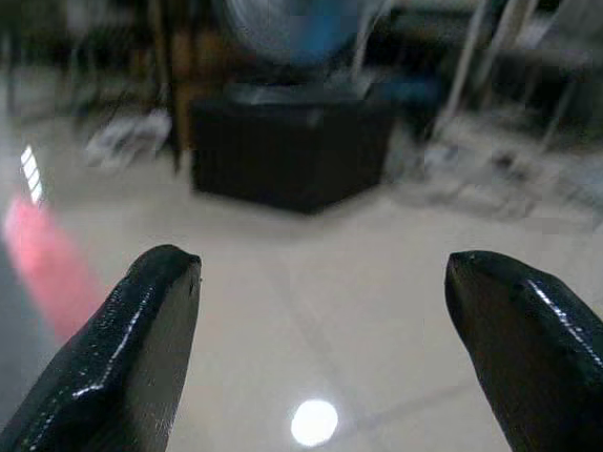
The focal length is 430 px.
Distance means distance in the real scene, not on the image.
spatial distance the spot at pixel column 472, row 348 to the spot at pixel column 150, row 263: 7.2 cm
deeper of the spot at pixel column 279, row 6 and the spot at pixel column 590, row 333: The spot at pixel column 279, row 6
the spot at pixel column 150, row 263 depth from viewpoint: 8.5 cm
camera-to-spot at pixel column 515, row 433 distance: 7.8 cm
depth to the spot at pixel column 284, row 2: 106.5 cm
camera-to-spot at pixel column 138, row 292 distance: 7.2 cm
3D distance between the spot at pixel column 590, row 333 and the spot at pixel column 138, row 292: 7.2 cm
